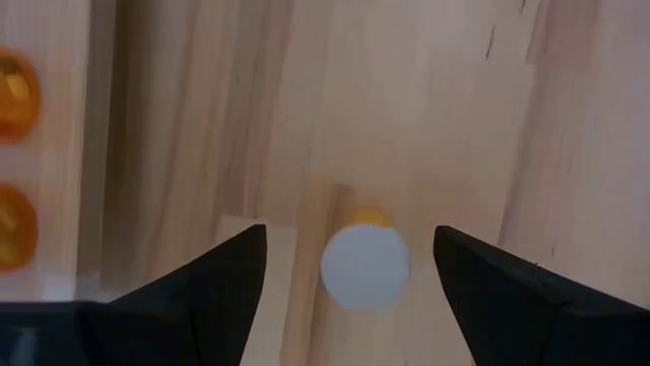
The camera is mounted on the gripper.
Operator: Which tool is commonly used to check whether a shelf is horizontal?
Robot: A spirit level
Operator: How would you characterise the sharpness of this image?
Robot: Somewhat soft and blurry
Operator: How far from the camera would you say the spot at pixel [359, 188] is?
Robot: 16.0 cm
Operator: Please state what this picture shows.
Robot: The picture shows an orange object with a round white top between two dark gripper fingers, above a wooden surface.
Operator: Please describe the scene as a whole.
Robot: Two dark gripper fingers extend from the bottom of the view over a light wooden surface with visible grain. Between them is an object with a round white top and an orange part showing behind it. At the left edge, two rounded orange items are partly visible beside a raised wooden edge.
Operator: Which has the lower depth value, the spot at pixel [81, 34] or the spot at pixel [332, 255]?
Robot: the spot at pixel [332, 255]
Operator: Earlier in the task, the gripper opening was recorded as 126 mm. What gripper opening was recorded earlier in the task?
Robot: 126 mm
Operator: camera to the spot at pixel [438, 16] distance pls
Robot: 14.9 cm
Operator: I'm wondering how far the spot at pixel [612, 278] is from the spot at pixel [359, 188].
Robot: 12.2 cm
